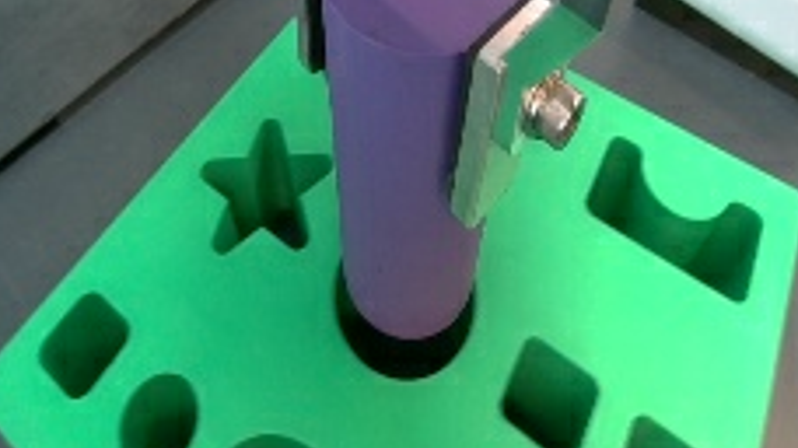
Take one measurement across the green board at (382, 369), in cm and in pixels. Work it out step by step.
Real size ≈ 25.3 cm
Edges: (40, 309), (760, 437)
Apparent size = √((760 − 40)² + (437 − 309)²) = 731 px
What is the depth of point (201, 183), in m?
0.230
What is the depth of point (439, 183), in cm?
14.3
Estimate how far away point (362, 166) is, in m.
0.146
